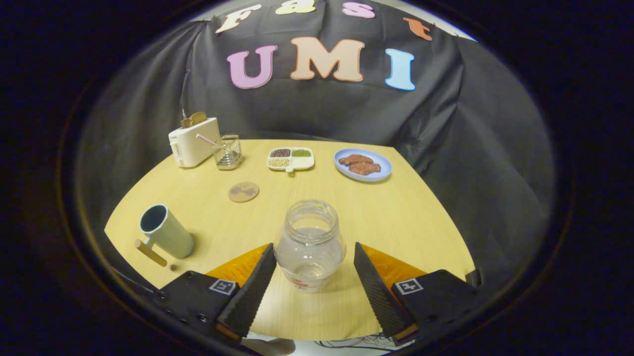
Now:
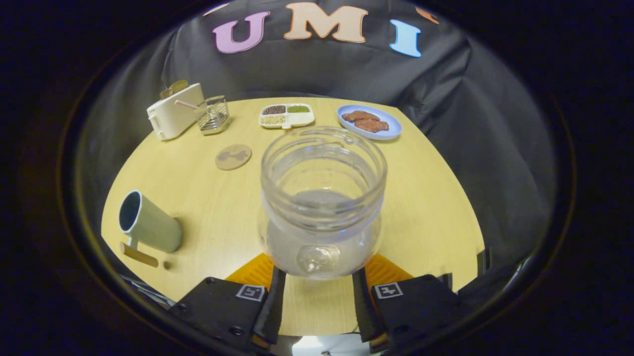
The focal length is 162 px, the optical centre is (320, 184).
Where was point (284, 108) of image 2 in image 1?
[289, 152]
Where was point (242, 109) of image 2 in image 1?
[253, 148]
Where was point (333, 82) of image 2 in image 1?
[335, 125]
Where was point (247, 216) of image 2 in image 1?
[251, 240]
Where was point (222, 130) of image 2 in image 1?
[235, 167]
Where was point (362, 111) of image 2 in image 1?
[357, 154]
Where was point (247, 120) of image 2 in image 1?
[257, 161]
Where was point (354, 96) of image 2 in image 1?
[353, 137]
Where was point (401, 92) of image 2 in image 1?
[398, 130]
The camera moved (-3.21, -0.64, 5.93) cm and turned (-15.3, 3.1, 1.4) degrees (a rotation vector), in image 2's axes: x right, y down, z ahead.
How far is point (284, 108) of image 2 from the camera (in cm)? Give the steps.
Match in image 1: (289, 152)
Lens distortion: too large to triangulate
Depth by eye ~ 43.1 cm
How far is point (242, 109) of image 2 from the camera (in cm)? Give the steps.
Match in image 1: (253, 148)
Lens distortion: too large to triangulate
Depth by eye ~ 47.0 cm
